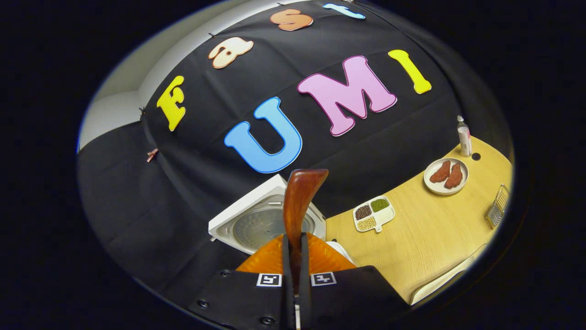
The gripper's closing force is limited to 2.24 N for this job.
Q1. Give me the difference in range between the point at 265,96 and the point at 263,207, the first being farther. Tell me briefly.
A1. About 28.2 cm further away.

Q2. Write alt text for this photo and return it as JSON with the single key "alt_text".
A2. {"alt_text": "Fisheye view from a gripper holding a reddish-brown object, with food on a wooden table and colourful letters on a black backdrop."}

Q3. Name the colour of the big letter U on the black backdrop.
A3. The big letter U is blue.

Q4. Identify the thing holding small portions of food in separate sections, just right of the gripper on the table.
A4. A divided white tray

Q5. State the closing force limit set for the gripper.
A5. The gripper's closing force limit is 2.24 N.

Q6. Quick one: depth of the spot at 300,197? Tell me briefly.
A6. Its depth is about 10.7 cm.

